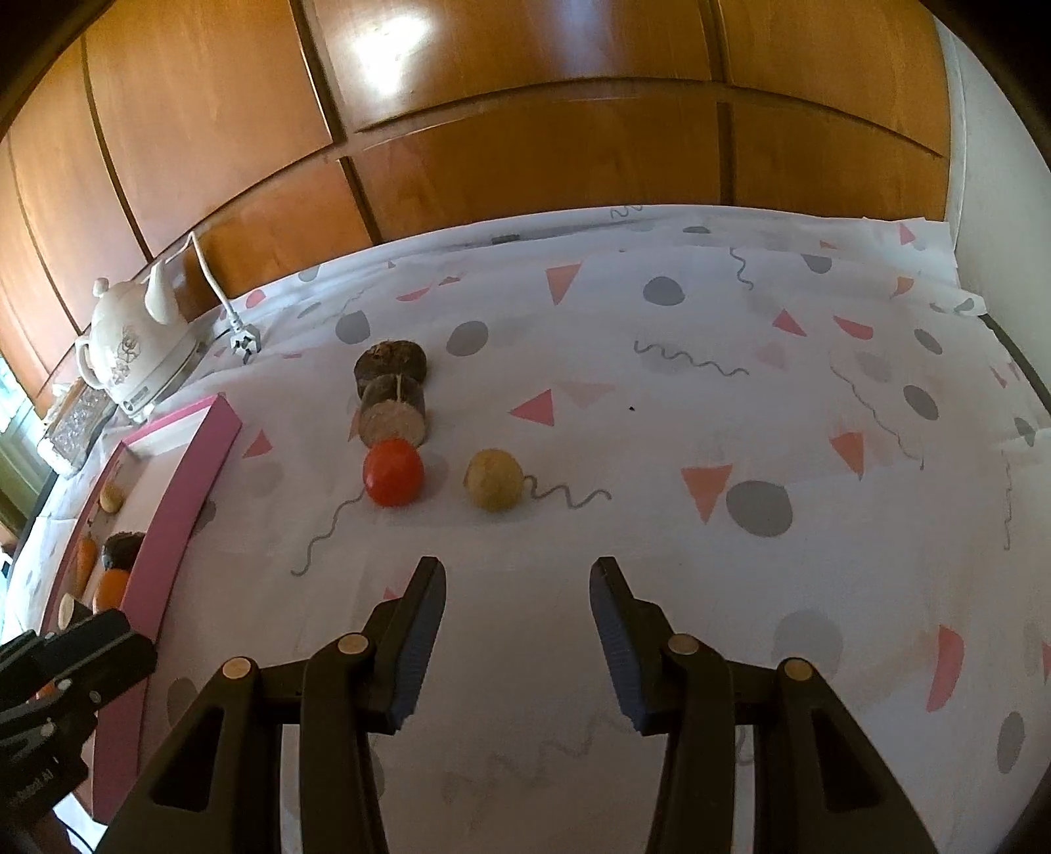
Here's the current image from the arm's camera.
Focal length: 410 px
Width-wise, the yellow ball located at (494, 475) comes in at 2.3 cm.
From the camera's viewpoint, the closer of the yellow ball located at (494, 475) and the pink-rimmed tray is the yellow ball.
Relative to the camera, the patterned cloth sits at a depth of 17.1 cm.
